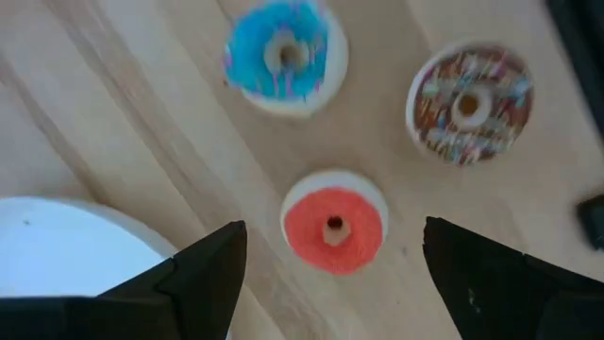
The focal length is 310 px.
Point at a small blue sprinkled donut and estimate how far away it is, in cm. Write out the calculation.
Pixel: (286, 48)
Edges: (235, 28), (342, 81)
Size in pixels = √((342 − 235)² + (81 − 28)²) = 119 px
Actual size ≈ 4.7 cm
Distance from the camera = focal length × actual size ÷ size in pixels = 310 × 4.7 ÷ 119 = 12.2 cm
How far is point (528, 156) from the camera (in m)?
0.137
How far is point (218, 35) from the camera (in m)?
0.138
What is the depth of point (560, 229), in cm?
14.4
